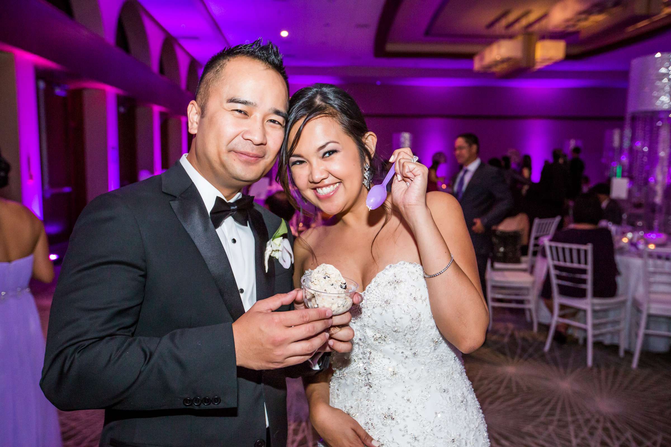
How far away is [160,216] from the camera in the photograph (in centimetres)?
120

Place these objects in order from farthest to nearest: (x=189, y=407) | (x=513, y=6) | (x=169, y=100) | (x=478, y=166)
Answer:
1. (x=169, y=100)
2. (x=513, y=6)
3. (x=478, y=166)
4. (x=189, y=407)

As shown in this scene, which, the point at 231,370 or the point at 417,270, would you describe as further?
the point at 417,270

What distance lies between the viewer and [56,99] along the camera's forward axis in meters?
6.97

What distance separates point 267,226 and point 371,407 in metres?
0.80

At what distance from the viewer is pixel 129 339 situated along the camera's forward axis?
103 centimetres

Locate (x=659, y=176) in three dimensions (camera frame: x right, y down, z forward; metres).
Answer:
(4.02, -0.58, 5.38)

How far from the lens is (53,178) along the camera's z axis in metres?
7.16

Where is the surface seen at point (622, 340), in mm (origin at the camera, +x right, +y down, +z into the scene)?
(2969, 1215, 4484)

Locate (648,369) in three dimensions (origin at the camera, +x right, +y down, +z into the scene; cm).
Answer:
(301, 140, 417)

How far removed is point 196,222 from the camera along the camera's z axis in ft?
4.08

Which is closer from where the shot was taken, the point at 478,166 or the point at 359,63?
the point at 478,166

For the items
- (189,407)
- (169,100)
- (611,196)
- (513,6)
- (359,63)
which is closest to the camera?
(189,407)

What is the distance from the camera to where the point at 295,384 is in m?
4.06

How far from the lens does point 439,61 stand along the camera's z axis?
39.3ft

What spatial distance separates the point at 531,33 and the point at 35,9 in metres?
7.73

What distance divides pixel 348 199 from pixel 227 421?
0.86 m

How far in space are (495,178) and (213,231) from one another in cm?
430

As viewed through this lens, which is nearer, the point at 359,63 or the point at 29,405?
the point at 29,405

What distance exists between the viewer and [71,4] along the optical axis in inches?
237

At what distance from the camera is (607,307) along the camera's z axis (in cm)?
440

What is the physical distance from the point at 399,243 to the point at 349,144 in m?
0.44

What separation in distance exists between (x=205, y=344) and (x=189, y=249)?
0.99 feet
